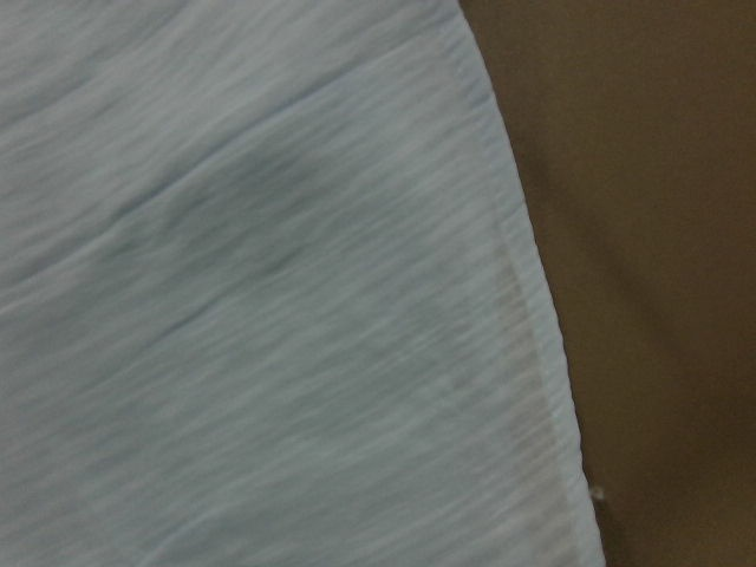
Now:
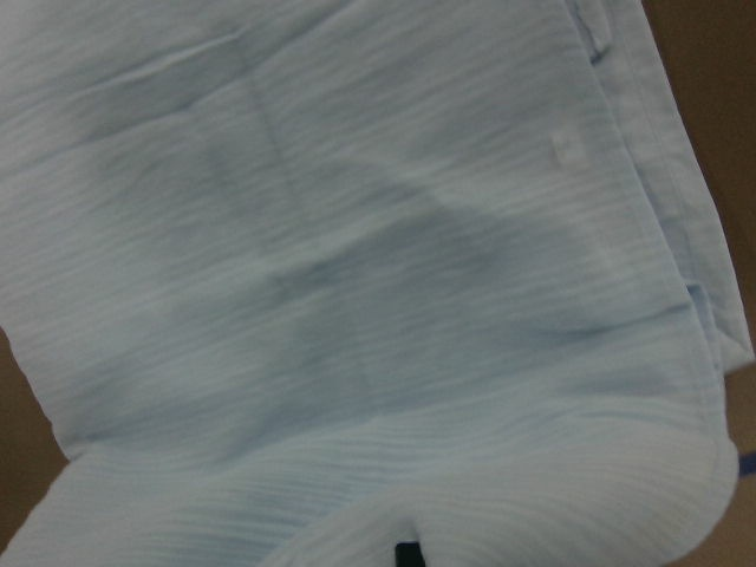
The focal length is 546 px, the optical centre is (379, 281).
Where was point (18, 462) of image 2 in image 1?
out of view
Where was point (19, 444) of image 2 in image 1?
out of view
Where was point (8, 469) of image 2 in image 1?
out of view
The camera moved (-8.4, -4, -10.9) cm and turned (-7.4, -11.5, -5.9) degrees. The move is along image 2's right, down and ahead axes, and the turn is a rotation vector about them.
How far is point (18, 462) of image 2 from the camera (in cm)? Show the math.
Same point in image 1: out of view, so can't triangulate
Estimated depth ≈ 32.9 cm
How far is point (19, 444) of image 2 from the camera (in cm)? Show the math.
Same point in image 1: out of view, so can't triangulate
Estimated depth ≈ 32.7 cm
